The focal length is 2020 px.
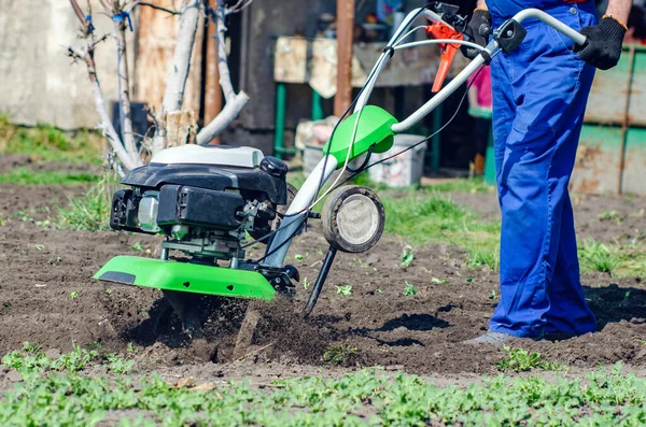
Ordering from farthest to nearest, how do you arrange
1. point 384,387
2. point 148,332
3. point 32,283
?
point 32,283 → point 148,332 → point 384,387

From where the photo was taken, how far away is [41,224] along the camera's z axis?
1290cm

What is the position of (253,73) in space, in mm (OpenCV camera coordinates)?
(-665, -1341, 19392)

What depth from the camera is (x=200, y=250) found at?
7398 mm

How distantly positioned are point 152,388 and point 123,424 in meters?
0.64

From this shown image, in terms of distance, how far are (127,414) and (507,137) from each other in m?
3.15

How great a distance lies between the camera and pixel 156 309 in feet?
27.4

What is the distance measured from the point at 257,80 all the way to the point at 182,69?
744cm

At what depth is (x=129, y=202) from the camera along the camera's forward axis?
7519 mm

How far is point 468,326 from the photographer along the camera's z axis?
9.18 metres

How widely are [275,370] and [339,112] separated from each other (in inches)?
412

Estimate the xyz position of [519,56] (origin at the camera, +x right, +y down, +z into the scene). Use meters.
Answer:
(0.83, -0.67, 8.57)

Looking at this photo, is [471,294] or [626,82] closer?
[471,294]

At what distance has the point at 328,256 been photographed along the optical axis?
26.7 ft

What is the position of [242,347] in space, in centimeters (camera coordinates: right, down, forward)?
(-31, 52, 777)

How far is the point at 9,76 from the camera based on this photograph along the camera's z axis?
19994mm

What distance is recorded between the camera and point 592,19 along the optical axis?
8.51 m

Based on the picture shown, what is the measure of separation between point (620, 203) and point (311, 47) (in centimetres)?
345

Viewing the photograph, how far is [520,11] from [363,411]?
2667mm

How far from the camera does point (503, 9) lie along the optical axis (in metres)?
8.71

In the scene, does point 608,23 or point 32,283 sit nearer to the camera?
point 608,23

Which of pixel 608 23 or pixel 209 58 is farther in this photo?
pixel 209 58

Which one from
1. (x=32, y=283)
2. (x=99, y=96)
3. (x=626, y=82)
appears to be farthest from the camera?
(x=626, y=82)
